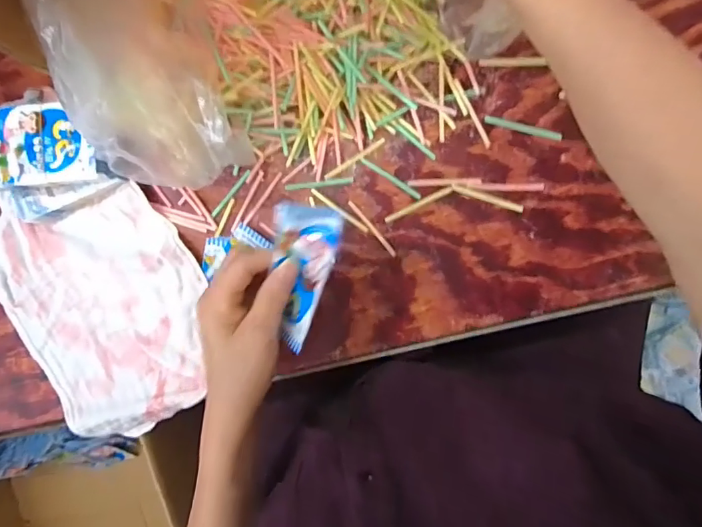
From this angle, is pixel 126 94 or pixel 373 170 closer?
pixel 126 94

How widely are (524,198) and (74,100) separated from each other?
356 millimetres

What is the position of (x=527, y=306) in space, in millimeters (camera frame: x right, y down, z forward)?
(152, 38, 447)

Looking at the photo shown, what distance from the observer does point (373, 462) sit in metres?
0.320

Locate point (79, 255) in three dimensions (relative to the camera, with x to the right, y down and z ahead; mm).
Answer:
(-268, -8, 462)

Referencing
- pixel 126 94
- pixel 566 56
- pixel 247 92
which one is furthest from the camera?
pixel 247 92

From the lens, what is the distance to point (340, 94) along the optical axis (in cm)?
42.1

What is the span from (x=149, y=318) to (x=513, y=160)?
1.184 ft

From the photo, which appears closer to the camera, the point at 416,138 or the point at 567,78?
the point at 567,78

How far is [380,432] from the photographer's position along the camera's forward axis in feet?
1.148

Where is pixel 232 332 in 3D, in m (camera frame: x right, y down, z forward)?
(-0.085, 0.049, 0.343)

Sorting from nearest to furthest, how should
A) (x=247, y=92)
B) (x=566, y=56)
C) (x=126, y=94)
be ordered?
1. (x=566, y=56)
2. (x=126, y=94)
3. (x=247, y=92)

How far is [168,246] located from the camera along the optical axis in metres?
0.439

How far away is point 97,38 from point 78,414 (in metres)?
0.349

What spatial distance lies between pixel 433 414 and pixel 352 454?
0.064 meters

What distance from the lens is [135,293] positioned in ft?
1.503

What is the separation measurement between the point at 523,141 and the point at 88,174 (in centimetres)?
37.7

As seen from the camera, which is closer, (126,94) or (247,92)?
(126,94)

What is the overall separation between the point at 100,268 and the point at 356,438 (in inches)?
11.62

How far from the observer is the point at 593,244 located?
44.3 cm

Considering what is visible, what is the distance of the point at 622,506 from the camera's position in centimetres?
24.8

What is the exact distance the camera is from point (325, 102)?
0.421 metres

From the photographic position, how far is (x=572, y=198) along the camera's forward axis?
441mm
